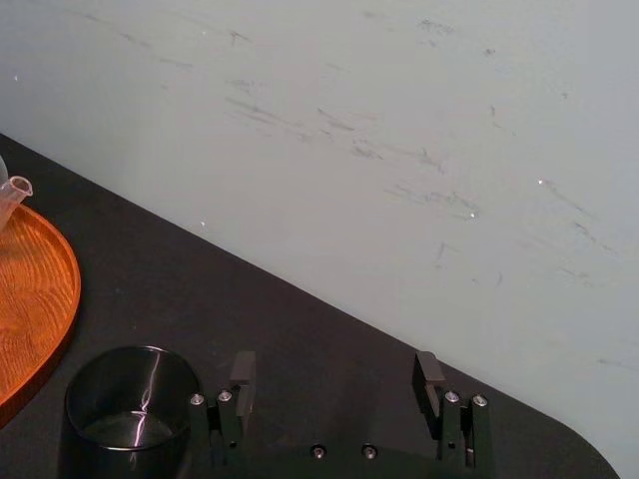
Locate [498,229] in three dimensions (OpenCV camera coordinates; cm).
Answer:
(16.6, -1.6, 36.8)

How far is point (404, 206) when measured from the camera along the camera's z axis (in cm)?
38.7

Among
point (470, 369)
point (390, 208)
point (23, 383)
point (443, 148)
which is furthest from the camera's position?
point (470, 369)

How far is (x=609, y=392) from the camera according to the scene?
15.29 inches

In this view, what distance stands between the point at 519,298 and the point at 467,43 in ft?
0.787

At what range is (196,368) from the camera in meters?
0.301

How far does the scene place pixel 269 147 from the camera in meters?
0.410

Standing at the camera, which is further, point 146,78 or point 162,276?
point 146,78

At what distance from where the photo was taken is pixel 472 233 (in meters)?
0.376

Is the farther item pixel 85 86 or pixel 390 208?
pixel 85 86

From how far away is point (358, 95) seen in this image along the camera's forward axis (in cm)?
36.5

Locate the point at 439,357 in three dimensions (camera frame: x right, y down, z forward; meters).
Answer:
(0.130, 0.124, 0.431)

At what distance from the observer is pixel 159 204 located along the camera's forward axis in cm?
47.7

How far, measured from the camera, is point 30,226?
36.3cm

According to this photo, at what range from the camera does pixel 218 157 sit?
431mm

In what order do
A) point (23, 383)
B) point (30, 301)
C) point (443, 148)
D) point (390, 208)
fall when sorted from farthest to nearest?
point (390, 208) > point (443, 148) > point (30, 301) > point (23, 383)

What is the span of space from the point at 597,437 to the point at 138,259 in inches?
19.96

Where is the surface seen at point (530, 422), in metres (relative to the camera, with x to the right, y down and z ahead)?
(0.209, 0.177, 0.389)

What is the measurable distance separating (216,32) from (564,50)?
31.2cm

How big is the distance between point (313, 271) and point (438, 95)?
0.723 ft

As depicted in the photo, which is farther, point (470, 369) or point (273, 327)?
point (470, 369)

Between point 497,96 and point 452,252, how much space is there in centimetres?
14.7

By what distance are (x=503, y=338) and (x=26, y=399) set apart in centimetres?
40.1
